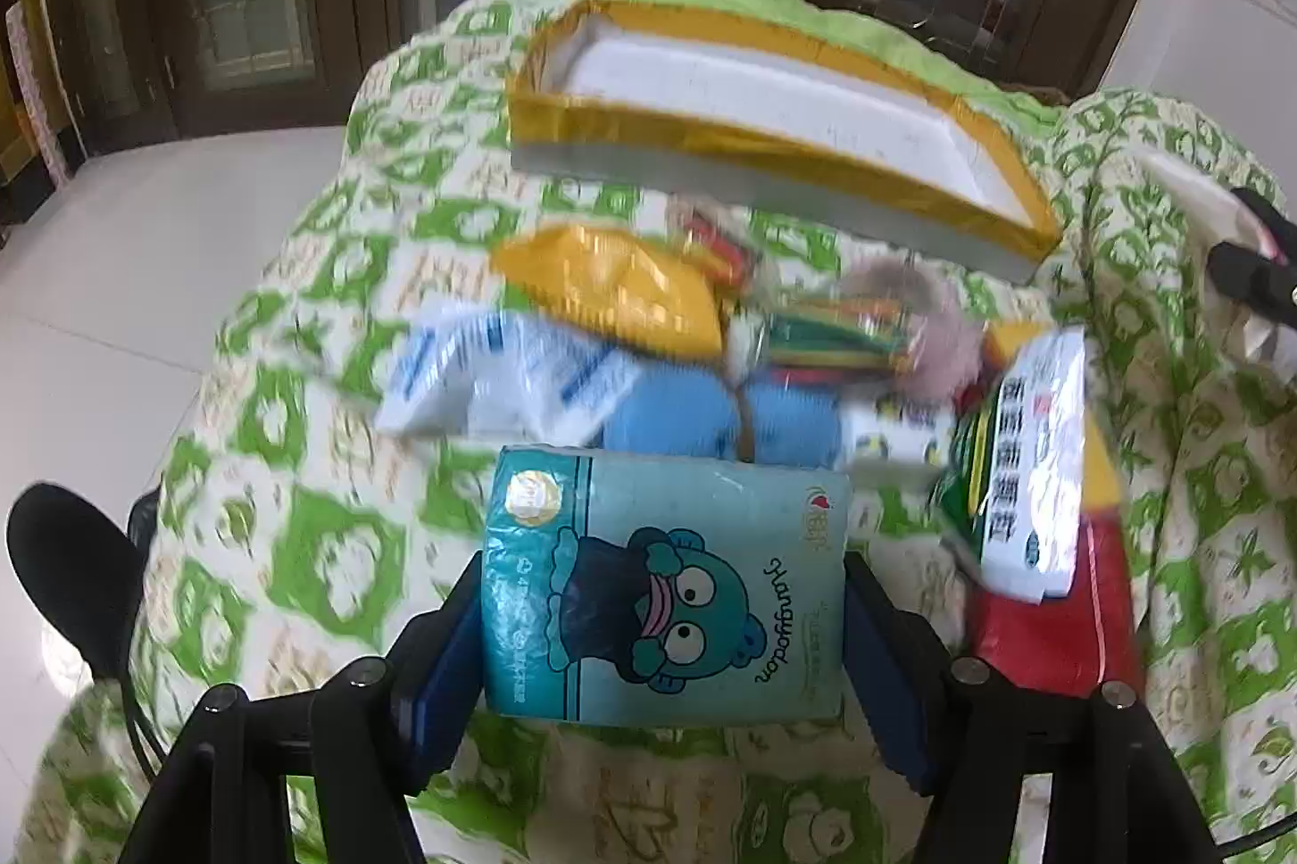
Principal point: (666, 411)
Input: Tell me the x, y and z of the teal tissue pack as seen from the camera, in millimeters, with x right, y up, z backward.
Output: (-3, -32, -94)
